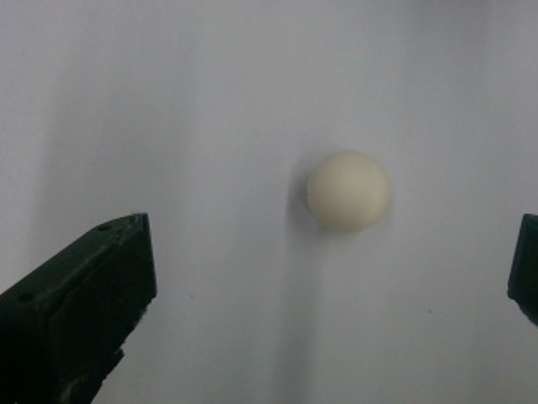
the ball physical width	1.6 in
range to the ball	6.6 in
